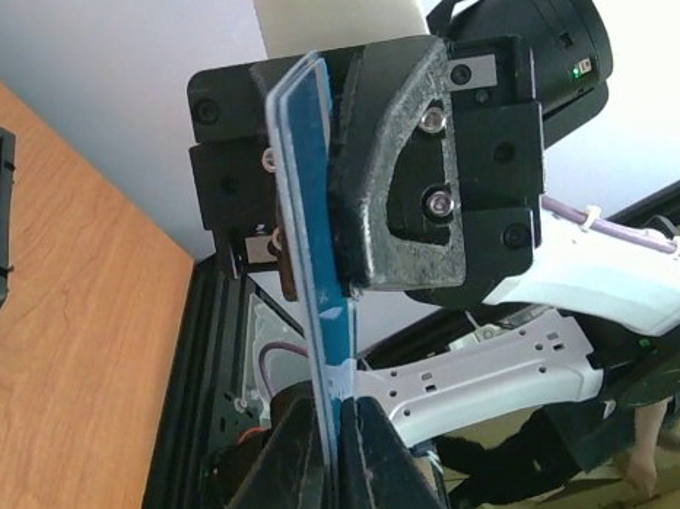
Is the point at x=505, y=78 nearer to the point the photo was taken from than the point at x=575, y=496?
yes

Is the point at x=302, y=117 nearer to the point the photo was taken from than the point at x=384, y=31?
yes

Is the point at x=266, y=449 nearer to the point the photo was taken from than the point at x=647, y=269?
yes

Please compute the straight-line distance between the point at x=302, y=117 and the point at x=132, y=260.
0.543 meters

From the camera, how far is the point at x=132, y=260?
0.577 meters

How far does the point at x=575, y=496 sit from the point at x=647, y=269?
3.191 meters

